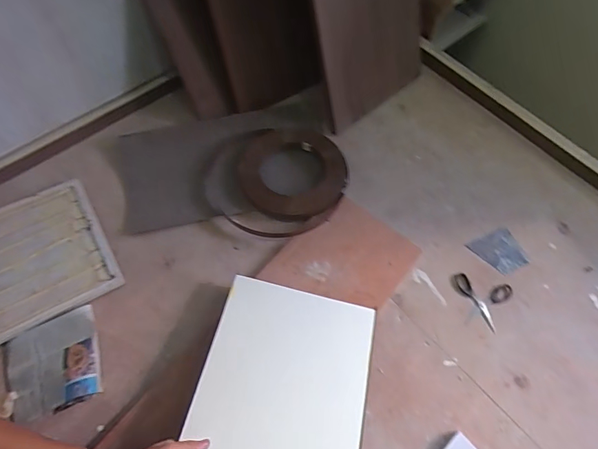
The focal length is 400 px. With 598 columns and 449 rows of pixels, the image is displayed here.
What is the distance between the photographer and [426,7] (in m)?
1.162

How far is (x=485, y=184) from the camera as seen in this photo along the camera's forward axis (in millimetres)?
988

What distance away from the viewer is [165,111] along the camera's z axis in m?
1.084

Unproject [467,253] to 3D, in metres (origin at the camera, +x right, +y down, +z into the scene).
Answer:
(0.382, 0.065, 0.902)

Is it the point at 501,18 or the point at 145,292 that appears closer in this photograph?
the point at 145,292

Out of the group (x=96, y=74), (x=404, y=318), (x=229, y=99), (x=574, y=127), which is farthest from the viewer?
(x=574, y=127)

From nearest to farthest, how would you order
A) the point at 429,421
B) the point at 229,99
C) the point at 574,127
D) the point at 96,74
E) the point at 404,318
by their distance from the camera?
the point at 429,421 < the point at 404,318 < the point at 96,74 < the point at 229,99 < the point at 574,127

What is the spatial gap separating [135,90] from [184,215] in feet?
1.291

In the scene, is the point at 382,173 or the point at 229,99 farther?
the point at 229,99

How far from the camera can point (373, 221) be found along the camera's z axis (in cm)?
91.6

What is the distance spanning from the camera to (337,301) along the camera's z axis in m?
0.800

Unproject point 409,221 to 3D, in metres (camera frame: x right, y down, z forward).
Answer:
(0.256, -0.007, 0.921)

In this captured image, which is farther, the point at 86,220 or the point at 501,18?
the point at 501,18

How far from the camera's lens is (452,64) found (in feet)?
3.786

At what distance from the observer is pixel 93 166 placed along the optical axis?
992mm

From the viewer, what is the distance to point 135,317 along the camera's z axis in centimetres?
83.1

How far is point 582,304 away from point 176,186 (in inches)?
37.75

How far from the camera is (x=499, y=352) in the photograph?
0.801 metres

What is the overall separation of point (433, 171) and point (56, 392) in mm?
938

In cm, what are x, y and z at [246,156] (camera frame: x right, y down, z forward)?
(-13.1, -16.9, 99.0)

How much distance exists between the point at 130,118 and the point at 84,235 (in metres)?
0.356

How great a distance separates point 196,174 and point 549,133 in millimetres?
919

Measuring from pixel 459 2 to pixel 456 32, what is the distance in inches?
8.71
